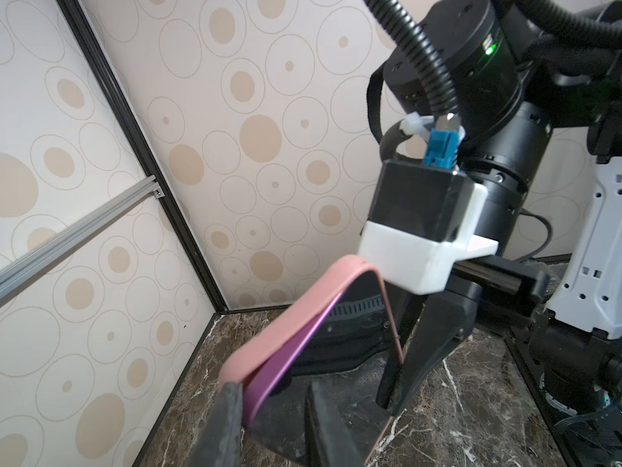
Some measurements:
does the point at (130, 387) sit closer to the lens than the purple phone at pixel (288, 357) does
No
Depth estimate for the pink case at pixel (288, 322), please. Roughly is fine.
Approx. 10 centimeters
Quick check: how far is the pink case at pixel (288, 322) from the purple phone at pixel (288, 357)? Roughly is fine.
Approx. 1 centimeter
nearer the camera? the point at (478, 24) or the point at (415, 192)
The point at (415, 192)
